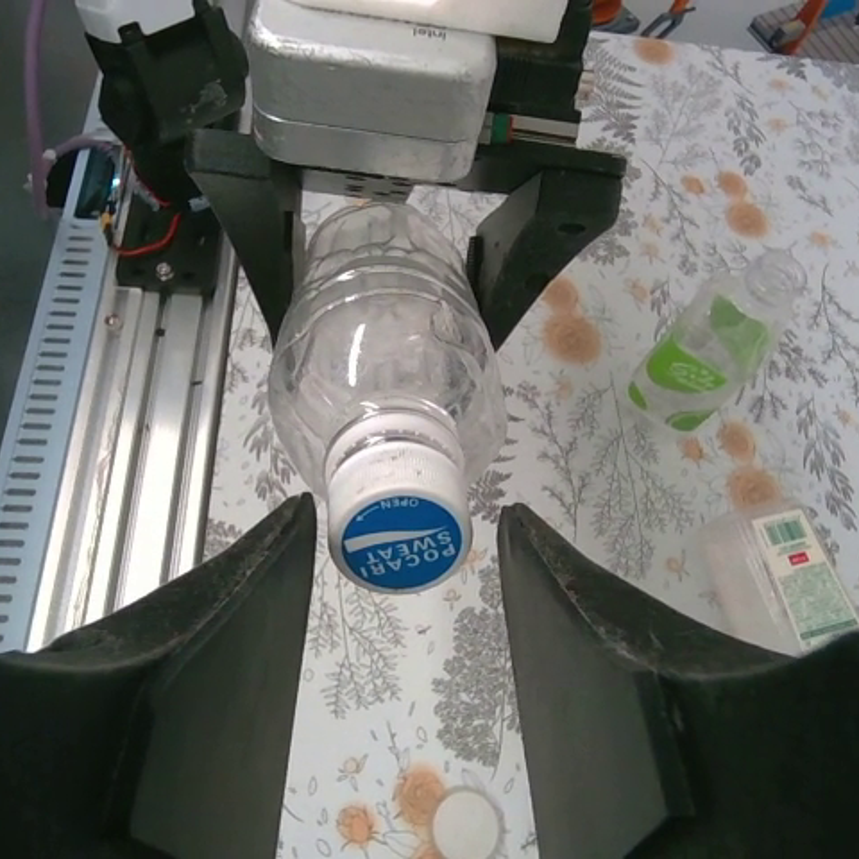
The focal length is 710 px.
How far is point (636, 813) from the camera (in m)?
0.06
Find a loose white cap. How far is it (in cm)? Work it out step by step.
Location: (464, 825)
Edges: (432, 823), (501, 823)
Size in pixels = 501 - 432 = 69 px
Physical size ≈ 4.0 cm
Distance = focal length * physical size / size in pixels = 710 * 4.0 / 69 = 41.2 cm
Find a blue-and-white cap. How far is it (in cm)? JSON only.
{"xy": [396, 510], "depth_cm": 13.6}
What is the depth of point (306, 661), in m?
0.42
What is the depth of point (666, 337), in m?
0.44
